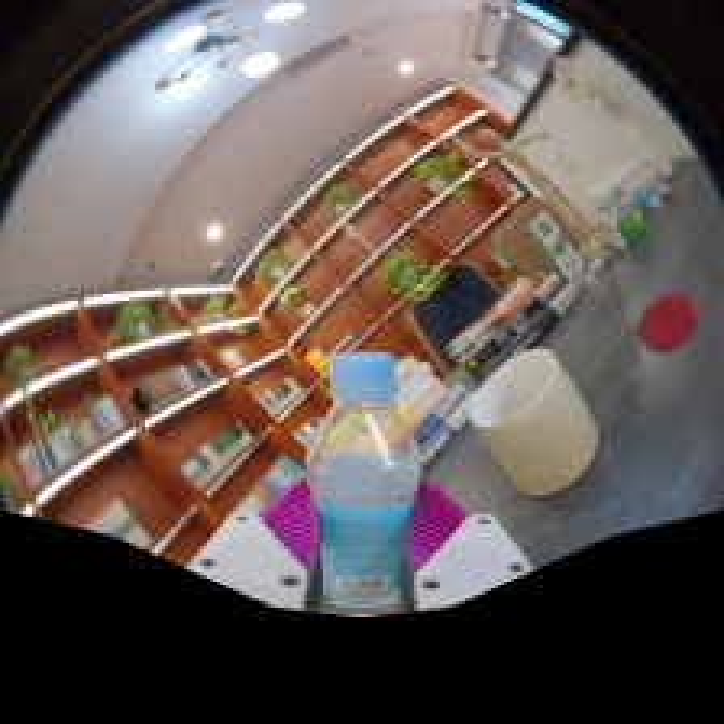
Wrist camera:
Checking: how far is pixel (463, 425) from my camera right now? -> Pixel (463, 425) sits about 36 cm away.
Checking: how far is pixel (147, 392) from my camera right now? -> Pixel (147, 392) sits about 121 cm away.
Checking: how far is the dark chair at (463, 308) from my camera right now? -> The dark chair at (463, 308) sits about 98 cm away.
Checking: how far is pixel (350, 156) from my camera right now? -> Pixel (350, 156) sits about 205 cm away.
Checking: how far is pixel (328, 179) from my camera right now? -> Pixel (328, 179) sits about 216 cm away.
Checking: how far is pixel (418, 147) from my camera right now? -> Pixel (418, 147) sits about 206 cm away.
